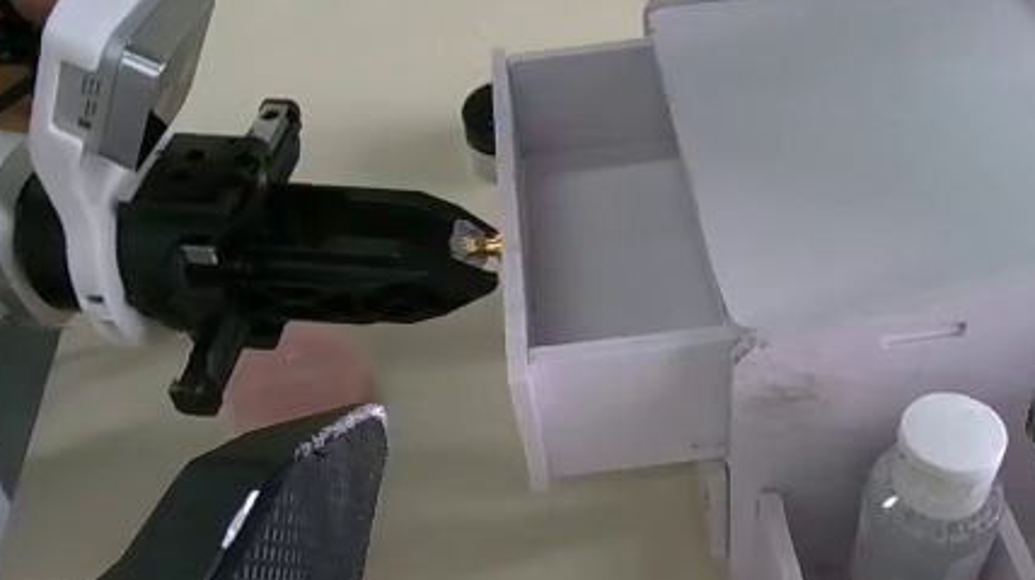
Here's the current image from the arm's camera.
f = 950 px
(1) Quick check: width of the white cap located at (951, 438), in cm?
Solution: 2.2 centimeters
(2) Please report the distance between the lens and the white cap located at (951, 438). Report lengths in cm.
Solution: 20.7 centimeters
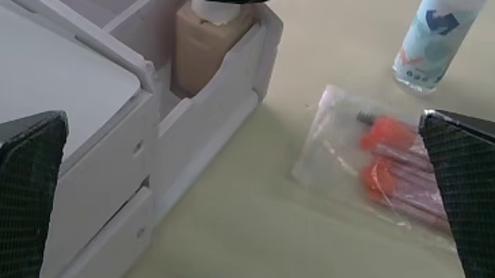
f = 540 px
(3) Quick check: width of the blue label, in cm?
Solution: 2.9 centimeters
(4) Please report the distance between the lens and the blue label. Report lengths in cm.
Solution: 31.2 centimeters
